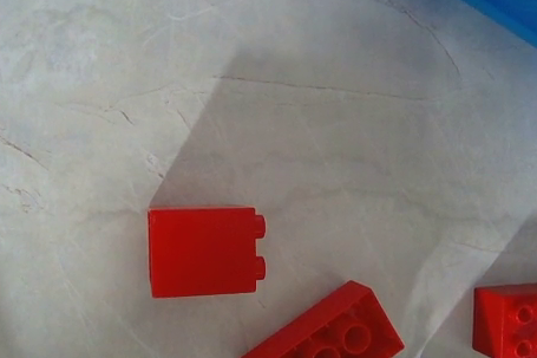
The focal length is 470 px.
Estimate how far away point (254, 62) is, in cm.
19.7
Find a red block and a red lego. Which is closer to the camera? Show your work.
Red block: at (333, 346), depth: about 19.3 cm
Red lego: at (202, 247), depth: about 16.7 cm
Depths: 16.7 < 19.3
Answer: red lego
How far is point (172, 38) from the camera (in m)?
0.190
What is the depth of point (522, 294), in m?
0.211
